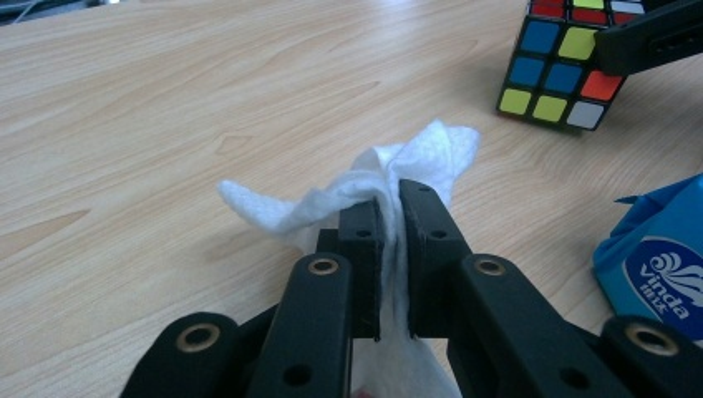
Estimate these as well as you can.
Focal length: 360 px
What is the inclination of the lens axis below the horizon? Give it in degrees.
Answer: 53°
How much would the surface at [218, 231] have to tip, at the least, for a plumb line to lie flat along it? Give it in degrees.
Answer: 90°
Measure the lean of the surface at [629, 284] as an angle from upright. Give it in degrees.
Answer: 12°
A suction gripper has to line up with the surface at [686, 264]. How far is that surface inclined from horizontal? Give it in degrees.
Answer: 81°
